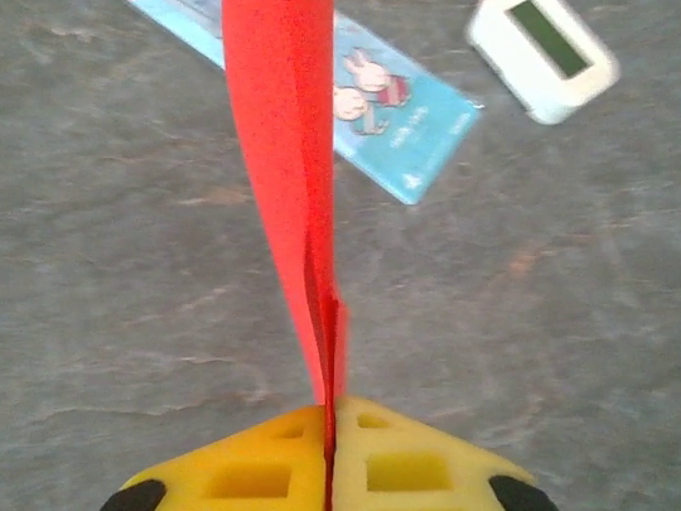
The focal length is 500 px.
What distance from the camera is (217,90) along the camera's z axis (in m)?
0.274

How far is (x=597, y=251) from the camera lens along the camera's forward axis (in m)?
0.293

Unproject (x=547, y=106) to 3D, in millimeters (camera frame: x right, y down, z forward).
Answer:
(126, -90, 300)

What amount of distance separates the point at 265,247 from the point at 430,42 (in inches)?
6.84

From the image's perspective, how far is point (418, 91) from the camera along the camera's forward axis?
11.56 inches

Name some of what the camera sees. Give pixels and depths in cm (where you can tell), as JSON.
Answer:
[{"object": "card", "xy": [400, 112], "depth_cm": 28.6}, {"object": "paper", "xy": [283, 125]}]

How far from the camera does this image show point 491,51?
0.309 metres

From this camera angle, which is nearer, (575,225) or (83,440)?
(83,440)

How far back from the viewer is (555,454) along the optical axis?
0.254 metres

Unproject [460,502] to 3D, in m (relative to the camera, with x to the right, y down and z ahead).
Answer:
(0.014, 0.029, 0.059)

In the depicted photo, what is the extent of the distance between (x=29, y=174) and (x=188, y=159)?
0.255 ft

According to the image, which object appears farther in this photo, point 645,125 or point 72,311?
point 645,125

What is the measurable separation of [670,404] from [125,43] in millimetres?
361

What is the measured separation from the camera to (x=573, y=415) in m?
0.261

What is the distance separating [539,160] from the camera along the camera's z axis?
0.303 meters

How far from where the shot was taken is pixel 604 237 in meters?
0.297

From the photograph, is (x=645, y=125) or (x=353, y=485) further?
(x=645, y=125)

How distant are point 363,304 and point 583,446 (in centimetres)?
13.3
